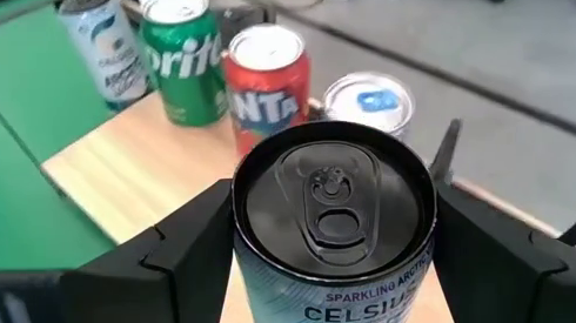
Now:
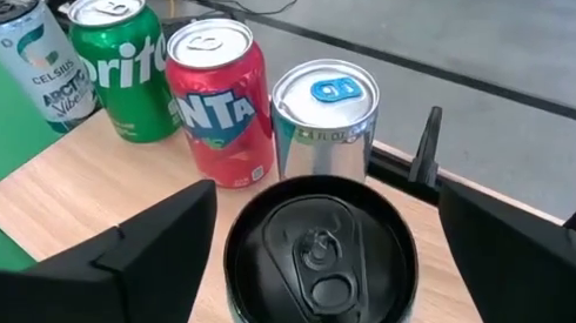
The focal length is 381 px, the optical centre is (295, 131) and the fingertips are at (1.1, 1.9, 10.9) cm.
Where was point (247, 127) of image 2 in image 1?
[289, 122]
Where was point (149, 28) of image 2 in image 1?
[209, 28]
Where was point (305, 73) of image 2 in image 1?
[350, 83]
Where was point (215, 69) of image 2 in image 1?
[270, 72]
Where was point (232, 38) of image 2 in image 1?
[286, 44]
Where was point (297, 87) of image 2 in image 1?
[344, 95]
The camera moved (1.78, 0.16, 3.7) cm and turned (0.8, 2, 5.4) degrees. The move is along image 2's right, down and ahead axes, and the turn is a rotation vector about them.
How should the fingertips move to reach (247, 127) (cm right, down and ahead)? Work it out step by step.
In image 1: (289, 122)
Lens distortion: small
With the camera's turn undone = (289, 122) rotated by (-0.8, -2, -5.4) degrees = (275, 129)
Shift in x = 275 - 247 = 28 px
Pixels from centre = 275 - 295 = -20 px
Depth = (focal length * move right - pixels from centre * move ahead) / shift = (381 * 1.78 - (-20) * 3.7) / 28 = (678.18 - (-74)) / 28 = 752.18 / 28 = 26.9 cm
Right of the camera = (x - centre x) * depth / focal length = (247 - 295) * 26.9 / 381 = -3.4 cm
Down from the camera = (y - centre y) * depth / focal length = (127 - 131) * 26.9 / 381 = -0.3 cm
From the fingertips = (right, down, depth) - fingertips = (-3.4, -0.3, 26.9) - (1.1, 1.9, 10.9) = (-4.5, -2.2, 16.0) cm
Between the fingers? no
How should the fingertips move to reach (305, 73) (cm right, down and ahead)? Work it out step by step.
In image 1: (350, 83)
Lens distortion: small
With the camera's turn undone = (350, 83) rotated by (-0.8, -2, -5.4) degrees = (332, 84)
Shift in x = 332 - 305 = 27 px
Pixels from centre = 332 - 295 = 37 px
Depth = (focal length * move right - pixels from centre * move ahead) / shift = (381 * 1.78 - 37 * 3.7) / 27 = (678.18 - 136.9) / 27 = 541.28 / 27 = 20.0 cm
Right of the camera = (x - centre x) * depth / focal length = (305 - 295) * 20.0 / 381 = 0.5 cm
Down from the camera = (y - centre y) * depth / focal length = (73 - 131) * 20.0 / 381 = -3.0 cm
From the fingertips = (right, down, depth) - fingertips = (0.5, -3.0, 20.0) - (1.1, 1.9, 10.9) = (-0.6, -4.9, 9.1) cm
Between the fingers? no
